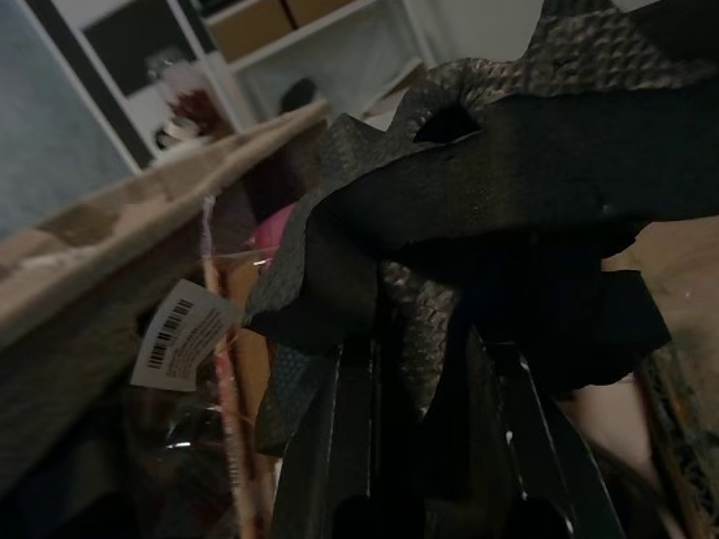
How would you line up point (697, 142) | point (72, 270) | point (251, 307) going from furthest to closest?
point (72, 270)
point (251, 307)
point (697, 142)

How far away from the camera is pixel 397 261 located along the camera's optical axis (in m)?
0.099

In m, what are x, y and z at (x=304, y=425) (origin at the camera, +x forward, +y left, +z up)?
(0.082, 0.008, -0.024)

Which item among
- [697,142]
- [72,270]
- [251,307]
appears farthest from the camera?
[72,270]

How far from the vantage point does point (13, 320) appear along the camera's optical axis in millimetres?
270

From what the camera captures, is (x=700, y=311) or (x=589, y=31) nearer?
(x=589, y=31)

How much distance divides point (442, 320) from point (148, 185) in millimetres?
551

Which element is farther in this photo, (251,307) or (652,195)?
(251,307)

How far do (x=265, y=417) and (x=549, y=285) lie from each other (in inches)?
2.79

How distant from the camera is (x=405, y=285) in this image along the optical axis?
98mm

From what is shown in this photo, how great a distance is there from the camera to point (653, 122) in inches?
2.94

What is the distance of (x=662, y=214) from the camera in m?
0.075

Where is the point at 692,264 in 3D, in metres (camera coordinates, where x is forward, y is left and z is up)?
(0.363, -0.232, 0.004)

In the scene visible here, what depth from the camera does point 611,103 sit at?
0.077 m

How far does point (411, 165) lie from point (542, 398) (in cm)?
4.2

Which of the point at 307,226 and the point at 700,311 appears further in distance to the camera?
the point at 700,311

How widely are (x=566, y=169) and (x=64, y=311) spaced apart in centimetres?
29.6

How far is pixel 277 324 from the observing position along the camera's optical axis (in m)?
0.101

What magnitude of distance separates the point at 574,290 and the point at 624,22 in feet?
0.149

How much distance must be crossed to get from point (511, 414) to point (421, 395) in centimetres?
2.2

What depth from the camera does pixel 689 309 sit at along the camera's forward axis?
0.332 m

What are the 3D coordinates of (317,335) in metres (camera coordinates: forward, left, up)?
(0.101, 0.007, -0.013)

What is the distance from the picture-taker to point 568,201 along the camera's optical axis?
0.256 ft
